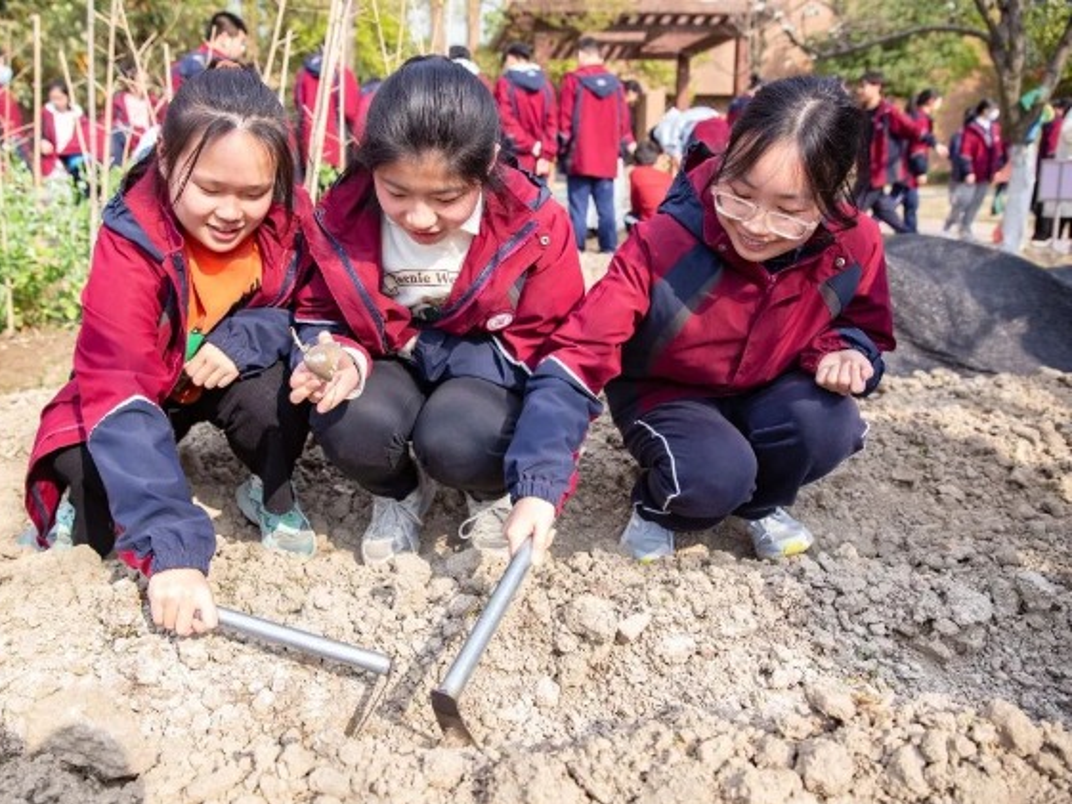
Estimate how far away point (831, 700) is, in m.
1.482
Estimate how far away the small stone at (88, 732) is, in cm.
154.7
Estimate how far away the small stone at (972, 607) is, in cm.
176.1
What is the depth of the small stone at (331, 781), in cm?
143.0
